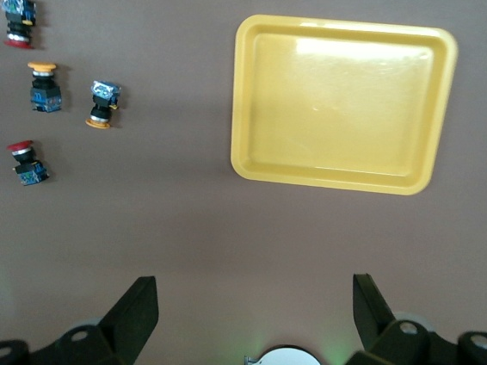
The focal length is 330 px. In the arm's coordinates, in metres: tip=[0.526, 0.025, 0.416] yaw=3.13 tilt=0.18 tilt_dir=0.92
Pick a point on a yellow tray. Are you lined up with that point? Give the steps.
Yellow tray: pixel (327, 177)
Where the gripper would land: (295, 130)
Gap right in the image ≈ 0.056 m
Gap up in the image ≈ -0.077 m
Image right, in the arm's axes = (cos(yaw), sin(yaw)) = (cos(3.13), sin(3.13)) = (-1.000, 0.012)
Image up, in the arm's axes = (-sin(yaw), cos(yaw)) = (-0.012, -1.000)
Move = gap right × image right + gap up × image up = 0.056 × (-1.000, 0.012) + (-0.077) × (-0.012, -1.000) = (-0.055, 0.078) m
Target = tip + move = (0.526, 0.025) + (-0.055, 0.078) = (0.471, 0.103) m
Length of the move = √((-0.055)² + 0.078²) = 0.095 m
Lined up (within 0.02 m)? 0.095 ≥ 0.02, so no
